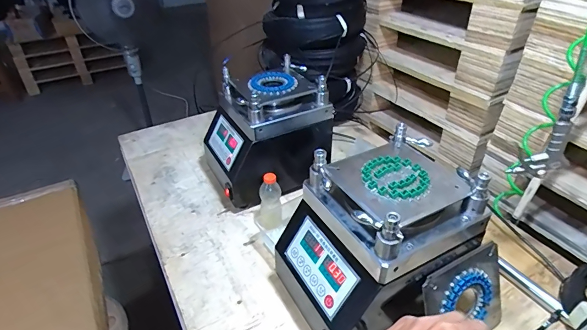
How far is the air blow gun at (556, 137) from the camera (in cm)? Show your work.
Edges: (586, 77), (512, 174)
True span ≈ 20.9 cm
Span in pixels = √((586 − 512)² + (174 − 77)²) = 122 px
Focal length ≈ 370 px
Depth = focal length × true span ÷ span in pixels = 370 × 20.9 ÷ 122 = 63.4 cm
